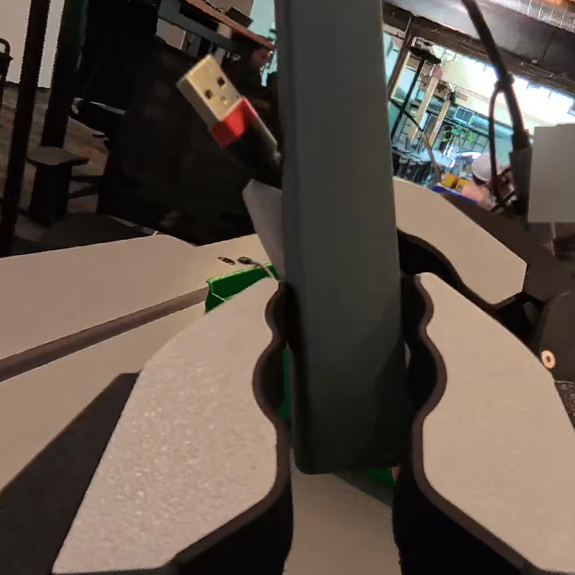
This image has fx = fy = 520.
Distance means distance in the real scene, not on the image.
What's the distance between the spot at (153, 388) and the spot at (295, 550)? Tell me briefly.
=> Somewhere around 0.318 meters.
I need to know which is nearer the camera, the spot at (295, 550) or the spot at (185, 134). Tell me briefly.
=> The spot at (295, 550) is in front.
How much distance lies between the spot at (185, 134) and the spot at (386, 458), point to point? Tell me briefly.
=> Close to 1.663 meters.
